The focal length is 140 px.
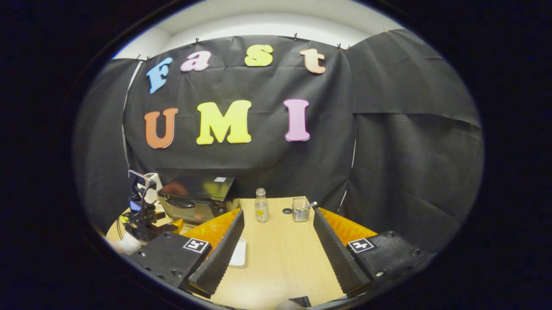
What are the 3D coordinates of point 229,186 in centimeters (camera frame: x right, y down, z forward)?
(-19.5, 13.3, 54.7)

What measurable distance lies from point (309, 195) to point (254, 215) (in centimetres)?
46.5

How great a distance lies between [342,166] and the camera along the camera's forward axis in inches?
35.15

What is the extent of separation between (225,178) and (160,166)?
0.550 metres

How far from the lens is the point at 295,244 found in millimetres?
425

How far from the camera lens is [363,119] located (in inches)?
28.66

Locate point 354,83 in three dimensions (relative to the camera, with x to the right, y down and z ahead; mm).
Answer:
(572, -623, 725)

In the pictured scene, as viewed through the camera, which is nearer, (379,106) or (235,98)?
(379,106)

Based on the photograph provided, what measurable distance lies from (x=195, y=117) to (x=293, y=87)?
669 mm

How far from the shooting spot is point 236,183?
0.658 metres

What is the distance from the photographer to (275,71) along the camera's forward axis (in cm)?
73.8

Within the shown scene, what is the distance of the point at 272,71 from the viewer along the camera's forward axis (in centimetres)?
73.6

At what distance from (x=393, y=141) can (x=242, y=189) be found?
3.126 ft

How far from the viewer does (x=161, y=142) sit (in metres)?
0.682

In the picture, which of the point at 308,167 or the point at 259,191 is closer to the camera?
the point at 259,191

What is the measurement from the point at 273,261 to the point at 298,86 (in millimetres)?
1041

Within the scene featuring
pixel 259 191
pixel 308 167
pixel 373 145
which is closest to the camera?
pixel 259 191

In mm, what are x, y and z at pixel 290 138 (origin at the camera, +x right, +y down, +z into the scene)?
(91, -140, 830)

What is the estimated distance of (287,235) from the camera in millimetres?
475

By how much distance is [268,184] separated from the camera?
871 mm

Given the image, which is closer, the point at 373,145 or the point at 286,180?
the point at 373,145

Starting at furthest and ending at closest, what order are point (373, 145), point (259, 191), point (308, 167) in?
point (308, 167)
point (373, 145)
point (259, 191)

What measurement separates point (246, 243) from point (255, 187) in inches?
18.54
